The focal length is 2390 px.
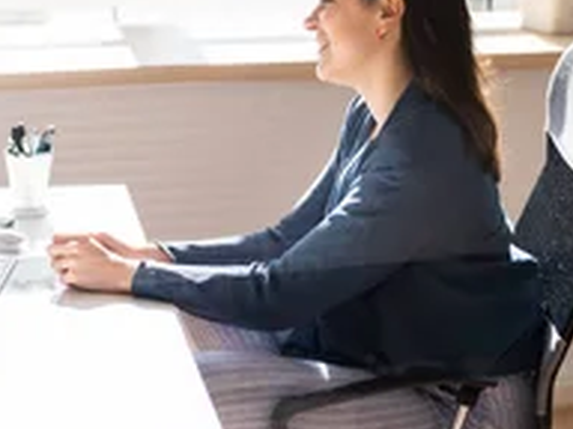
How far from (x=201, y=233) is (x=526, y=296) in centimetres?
60

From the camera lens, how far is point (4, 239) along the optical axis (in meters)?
2.55

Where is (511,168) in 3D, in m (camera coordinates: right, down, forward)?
(0.23, -0.05, 2.47)

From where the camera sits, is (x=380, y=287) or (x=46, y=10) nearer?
(x=380, y=287)

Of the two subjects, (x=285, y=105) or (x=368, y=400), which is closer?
(x=368, y=400)

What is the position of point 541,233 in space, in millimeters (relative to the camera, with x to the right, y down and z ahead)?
(253, 19, 2390)

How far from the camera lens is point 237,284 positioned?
7.66 feet

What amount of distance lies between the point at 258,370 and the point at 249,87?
73cm

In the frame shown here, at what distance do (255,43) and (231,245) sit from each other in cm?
52

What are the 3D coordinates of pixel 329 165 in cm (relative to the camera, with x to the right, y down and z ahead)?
(5, -5, 265)

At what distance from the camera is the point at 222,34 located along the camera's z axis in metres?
3.15

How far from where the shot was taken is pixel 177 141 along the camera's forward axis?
2908mm

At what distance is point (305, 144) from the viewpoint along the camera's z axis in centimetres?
293

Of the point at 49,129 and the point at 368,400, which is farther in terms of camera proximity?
the point at 49,129

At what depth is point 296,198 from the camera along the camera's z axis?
285 centimetres

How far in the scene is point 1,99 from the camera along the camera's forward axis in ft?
9.27

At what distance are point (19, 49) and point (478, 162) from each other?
2.74ft

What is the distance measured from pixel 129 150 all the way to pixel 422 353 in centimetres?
69

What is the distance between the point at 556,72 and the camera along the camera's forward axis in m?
2.52

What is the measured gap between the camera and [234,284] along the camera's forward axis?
91.9 inches

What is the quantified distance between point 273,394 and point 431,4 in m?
0.44
